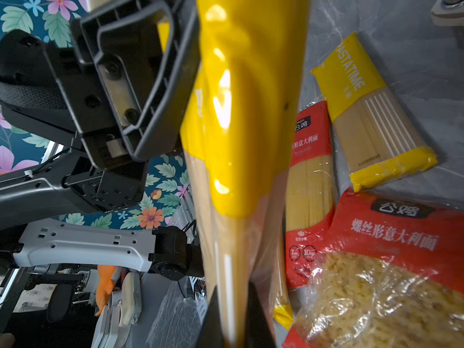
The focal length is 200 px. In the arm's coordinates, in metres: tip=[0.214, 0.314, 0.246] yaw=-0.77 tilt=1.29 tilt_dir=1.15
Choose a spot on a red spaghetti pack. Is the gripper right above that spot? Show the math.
Red spaghetti pack: pixel (411, 283)
Going straight down, the gripper lands at: (378, 323)
Gap right in the image ≈ 0.036 m
Gap up in the image ≈ 0.024 m
Image right, in the arm's axes = (cos(yaw), sin(yaw)) = (cos(-0.77), sin(-0.77)) = (0.718, -0.696)
Image up, in the arm's axes = (-sin(yaw), cos(yaw)) = (0.696, 0.718)
Move = gap right × image right + gap up × image up = 0.036 × (0.718, -0.696) + 0.024 × (0.696, 0.718) = (0.043, -0.008) m
Goal = tip + move = (0.214, 0.314) + (0.043, -0.008) = (0.257, 0.306) m
Distance to move = √(0.043² + (-0.008)²) = 0.044 m
Lined up (within 0.02 m)? 0.044 ≥ 0.02, so no
